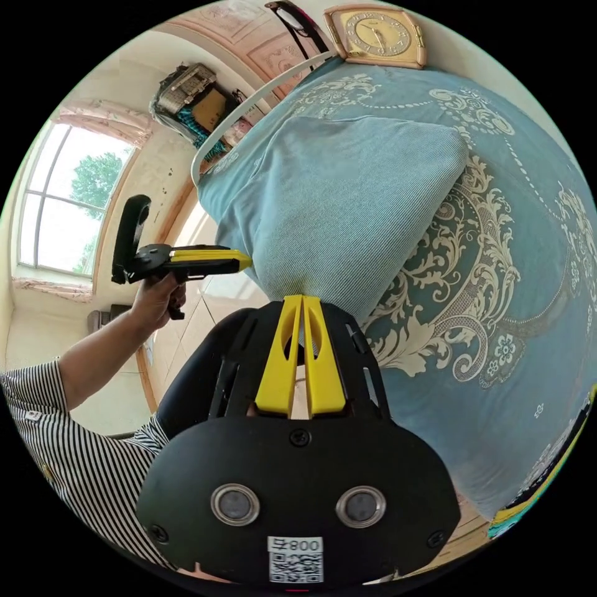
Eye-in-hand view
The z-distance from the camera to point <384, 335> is 8.7 inches.
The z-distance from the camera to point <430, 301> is 7.8 inches.
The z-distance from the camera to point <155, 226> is 84.1 inches.
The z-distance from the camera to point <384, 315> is 8.9 inches.
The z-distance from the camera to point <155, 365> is 88.6 inches.
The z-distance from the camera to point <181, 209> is 91.0 inches.
